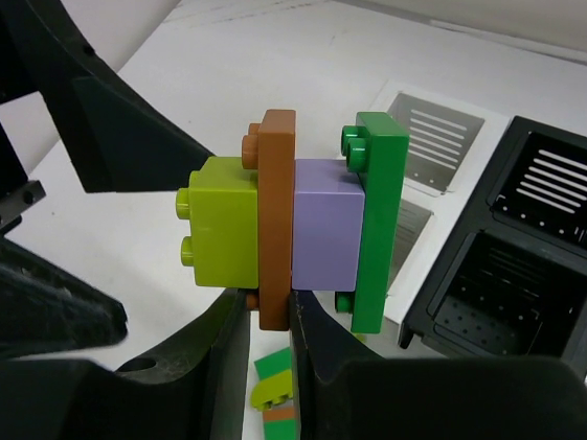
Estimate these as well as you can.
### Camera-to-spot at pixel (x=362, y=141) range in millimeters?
about 113mm

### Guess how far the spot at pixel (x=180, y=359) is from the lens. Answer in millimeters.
about 76mm

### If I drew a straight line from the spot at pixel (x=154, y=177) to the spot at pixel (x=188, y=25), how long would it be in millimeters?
about 558mm

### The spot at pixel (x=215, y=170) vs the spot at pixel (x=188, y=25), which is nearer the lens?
the spot at pixel (x=215, y=170)

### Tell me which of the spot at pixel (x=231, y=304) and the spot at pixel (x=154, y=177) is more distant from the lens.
the spot at pixel (x=154, y=177)

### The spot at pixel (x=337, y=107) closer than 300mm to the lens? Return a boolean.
false

